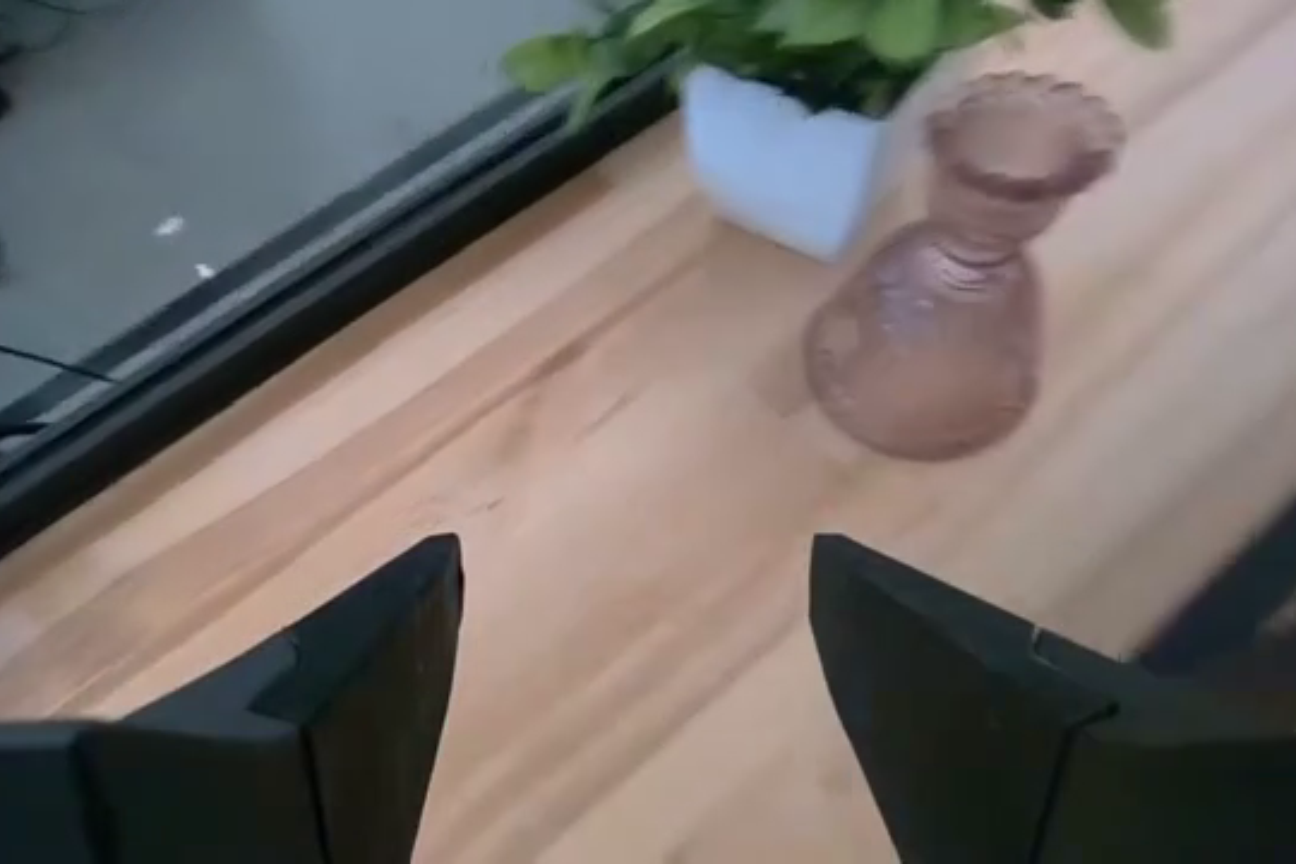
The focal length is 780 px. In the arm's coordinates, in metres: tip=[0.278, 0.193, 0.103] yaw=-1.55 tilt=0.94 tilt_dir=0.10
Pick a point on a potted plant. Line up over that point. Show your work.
Potted plant: pixel (807, 75)
Going straight down, the gripper lands at: (662, 747)
Gap right in the picture ≈ 0.050 m
Gap up in the picture ≈ 0.146 m
Picture right, in the arm's axes = (cos(yaw), sin(yaw)) = (cos(-1.55), sin(-1.55)) = (0.021, -1.000)
Picture up, in the arm's axes = (-sin(yaw), cos(yaw)) = (1.000, 0.021)
Move = gap right · picture right + gap up · picture up = 0.050 · (0.021, -1.000) + 0.146 · (1.000, 0.021) = (0.147, -0.047) m
Target = tip + move = (0.278, 0.193) + (0.147, -0.047) = (0.425, 0.146) m
Distance to move = √(0.147² + (-0.047)²) = 0.154 m
Lined up before the move (within 0.02 m)? 0.154 ≥ 0.02, so no
